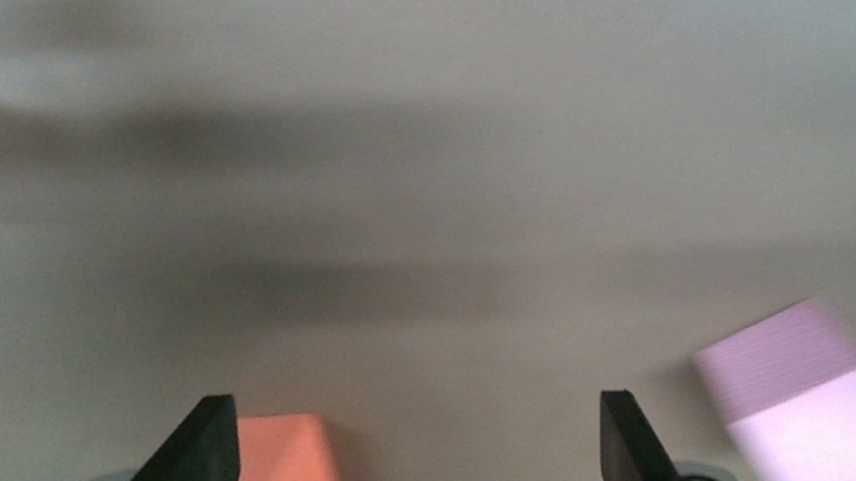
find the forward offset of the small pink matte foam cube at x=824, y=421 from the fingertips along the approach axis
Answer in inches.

4 in

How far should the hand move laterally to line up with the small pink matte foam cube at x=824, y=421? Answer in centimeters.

Right by 17 cm

